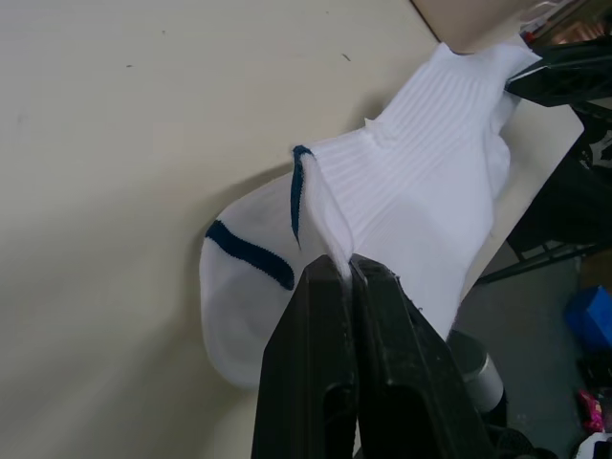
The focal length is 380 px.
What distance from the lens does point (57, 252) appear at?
11.0 cm

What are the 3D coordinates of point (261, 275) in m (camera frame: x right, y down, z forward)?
(-0.016, 0.017, 0.136)

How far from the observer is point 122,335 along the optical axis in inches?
4.35

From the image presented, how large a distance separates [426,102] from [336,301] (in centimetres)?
14.4

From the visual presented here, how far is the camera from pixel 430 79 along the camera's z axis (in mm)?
186

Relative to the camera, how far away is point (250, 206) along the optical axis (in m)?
0.14

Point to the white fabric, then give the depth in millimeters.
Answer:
[402,191], 160 millimeters

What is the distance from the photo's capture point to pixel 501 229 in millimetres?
281

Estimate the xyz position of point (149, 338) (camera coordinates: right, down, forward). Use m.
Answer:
(-0.048, 0.034, 0.114)

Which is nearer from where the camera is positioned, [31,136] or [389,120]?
[31,136]

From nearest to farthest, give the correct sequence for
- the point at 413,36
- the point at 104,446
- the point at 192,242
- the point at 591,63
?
1. the point at 104,446
2. the point at 192,242
3. the point at 591,63
4. the point at 413,36

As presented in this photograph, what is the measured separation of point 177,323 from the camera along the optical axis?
121mm

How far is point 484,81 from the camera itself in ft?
0.62

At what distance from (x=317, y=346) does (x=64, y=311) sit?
0.272 ft

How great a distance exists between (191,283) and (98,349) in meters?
0.03

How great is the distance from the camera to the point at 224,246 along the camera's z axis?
5.33 inches

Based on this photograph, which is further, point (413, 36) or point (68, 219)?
point (413, 36)

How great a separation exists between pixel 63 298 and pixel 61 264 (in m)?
0.01
